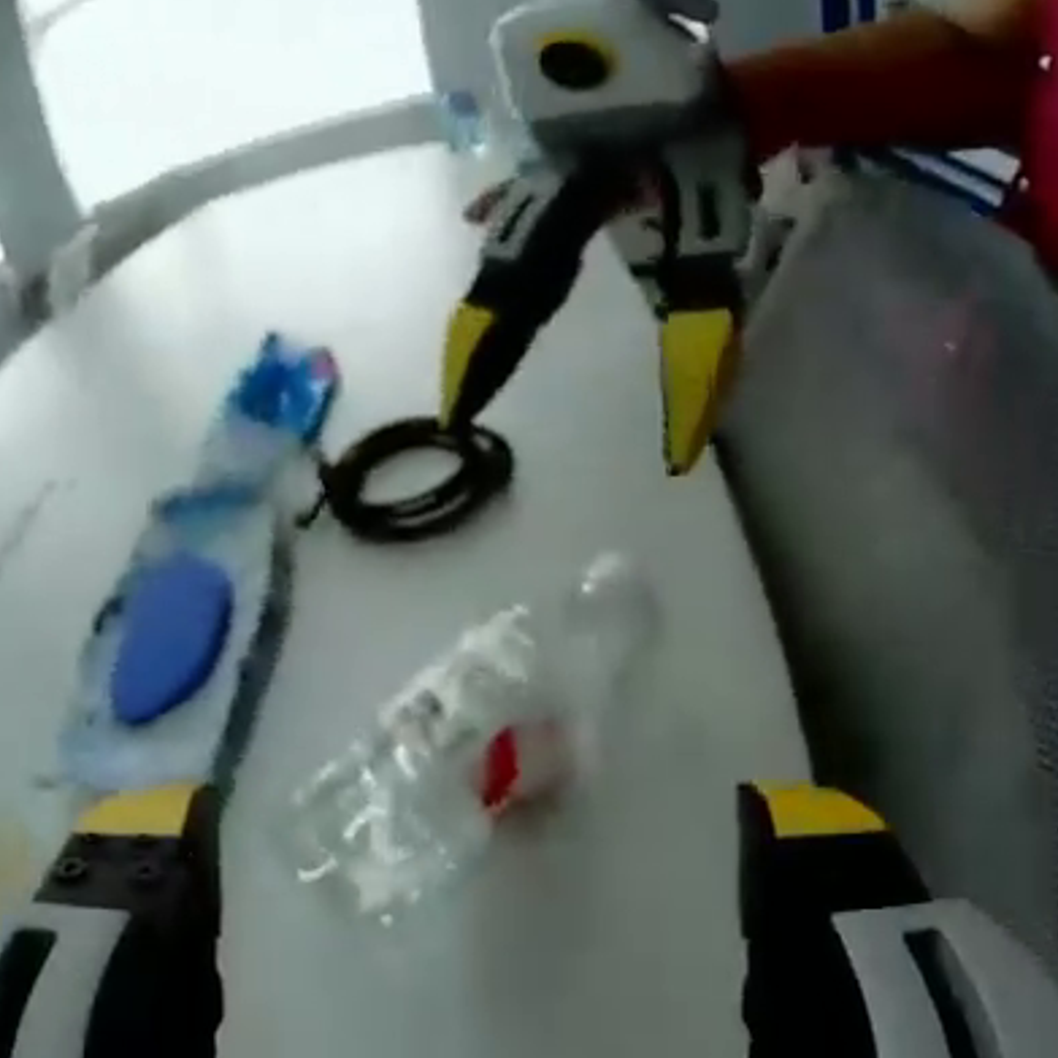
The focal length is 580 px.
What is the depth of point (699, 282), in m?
0.149
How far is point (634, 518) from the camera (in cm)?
29.7
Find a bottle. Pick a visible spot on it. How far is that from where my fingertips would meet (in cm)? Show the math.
Where the fingertips would meet: at (463, 770), depth ≈ 12.4 cm
Bottle: at (515, 713), depth ≈ 17.9 cm
Forward = object depth - fingertip depth = 17.9 - 12.4 = 5.5 cm
Right of the fingertips ≈ 1.6 cm
Down from the fingertips ≈ 0.2 cm
Distance = √(forward² + right² + down²) = √(5.5² + 1.6² + 0.2²) = 5.7 cm
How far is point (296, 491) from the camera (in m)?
0.355
